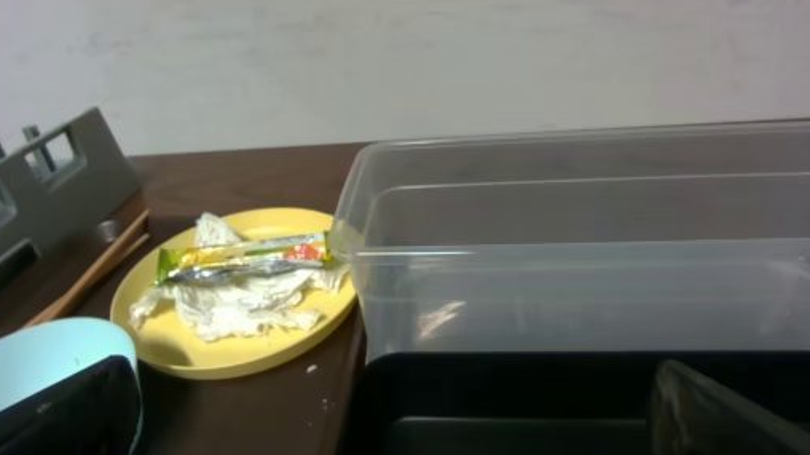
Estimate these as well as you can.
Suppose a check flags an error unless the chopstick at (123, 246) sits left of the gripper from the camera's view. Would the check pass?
Yes
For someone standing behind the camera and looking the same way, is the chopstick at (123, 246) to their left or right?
Left
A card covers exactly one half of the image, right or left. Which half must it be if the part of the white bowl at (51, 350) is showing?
Right
